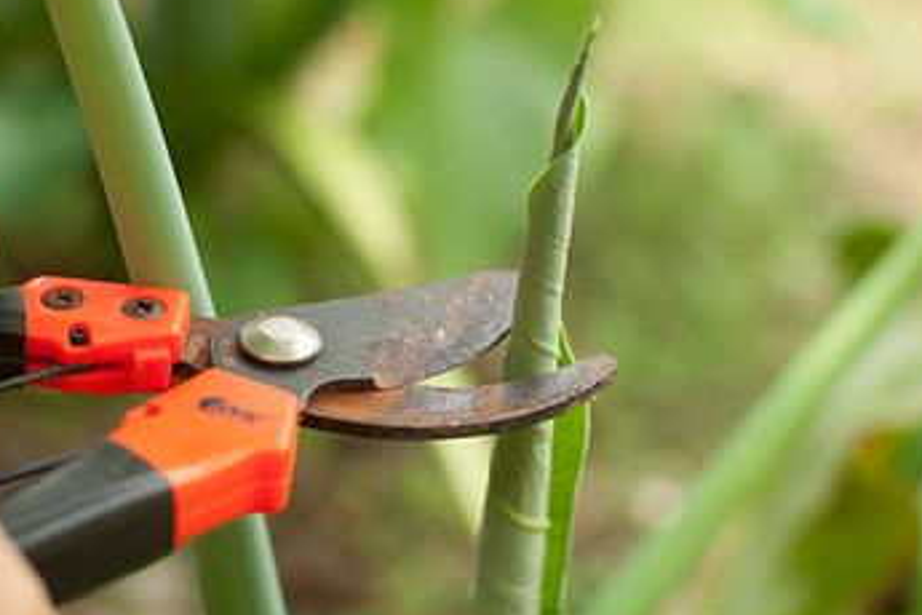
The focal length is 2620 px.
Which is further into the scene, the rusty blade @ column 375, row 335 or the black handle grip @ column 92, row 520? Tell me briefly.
The rusty blade is further.
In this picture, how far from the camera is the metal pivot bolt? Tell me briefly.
I'd estimate 584 millimeters.
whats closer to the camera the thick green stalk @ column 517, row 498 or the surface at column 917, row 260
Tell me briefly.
Closer: the thick green stalk @ column 517, row 498
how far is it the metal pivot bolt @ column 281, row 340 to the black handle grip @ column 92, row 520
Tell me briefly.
It comes to 94 millimeters.
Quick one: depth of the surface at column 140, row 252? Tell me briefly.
The surface at column 140, row 252 sits about 597 millimeters away.
